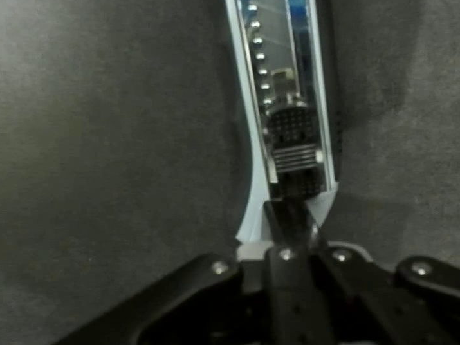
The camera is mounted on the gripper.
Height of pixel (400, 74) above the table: 0 millimetres
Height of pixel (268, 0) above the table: 16 millimetres
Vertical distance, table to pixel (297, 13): 17 millimetres
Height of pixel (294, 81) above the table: 19 millimetres
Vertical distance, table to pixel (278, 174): 23 millimetres
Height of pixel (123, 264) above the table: 0 millimetres
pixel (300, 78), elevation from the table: 19 millimetres
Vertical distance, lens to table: 171 millimetres
